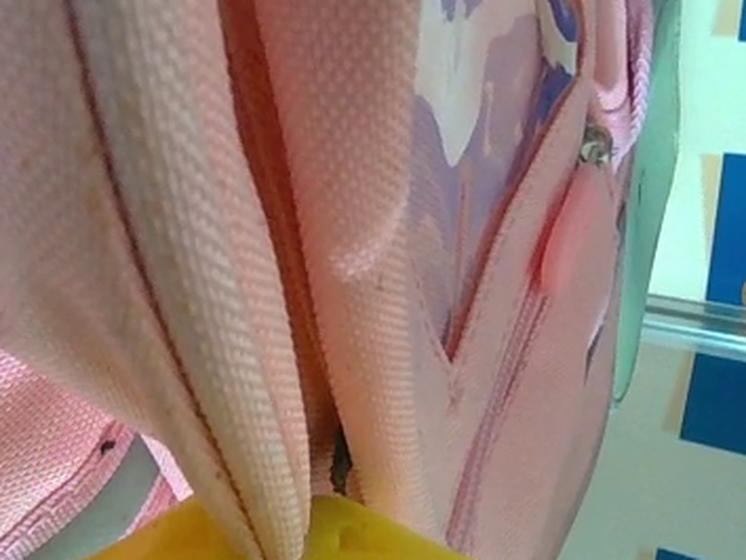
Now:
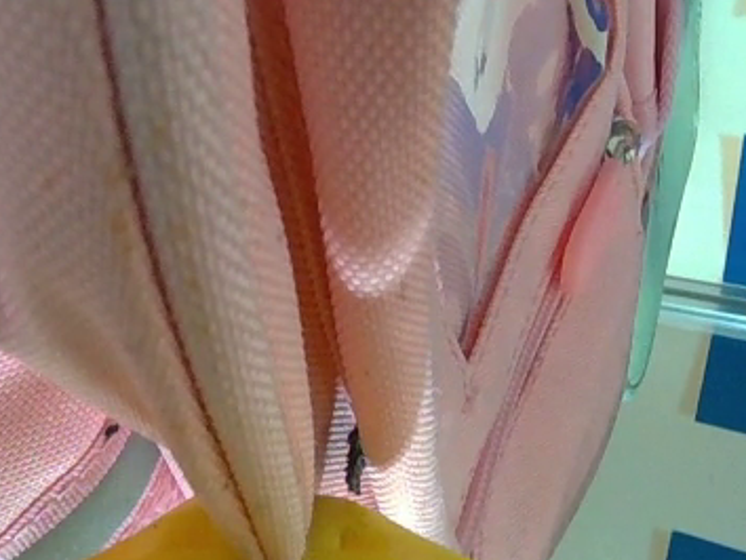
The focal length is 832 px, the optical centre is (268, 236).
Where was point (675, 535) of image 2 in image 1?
[661, 553]
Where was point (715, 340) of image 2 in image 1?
[699, 358]
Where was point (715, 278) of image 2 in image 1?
[698, 297]
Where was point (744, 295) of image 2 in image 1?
[727, 314]
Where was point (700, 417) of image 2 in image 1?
[685, 436]
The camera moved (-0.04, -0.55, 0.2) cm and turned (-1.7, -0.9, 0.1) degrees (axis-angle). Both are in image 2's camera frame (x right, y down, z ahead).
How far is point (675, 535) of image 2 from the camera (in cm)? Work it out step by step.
In image 1: (661, 553)
Lens distortion: small
Corrected for the turn = (661, 553) rotated by (1.7, 0.9, -0.1) degrees = (673, 527)
Shift in y = 527 - 535 = -8 px, too small to triangulate
Depth by eye ≈ 77.1 cm
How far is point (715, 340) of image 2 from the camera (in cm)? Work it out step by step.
In image 1: (699, 358)
Lens distortion: small
Corrected for the turn = (699, 358) rotated by (1.7, 0.9, -0.1) degrees = (714, 333)
Shift in y = 333 - 340 = -7 px, too small to triangulate
Depth by eye ≈ 84.7 cm
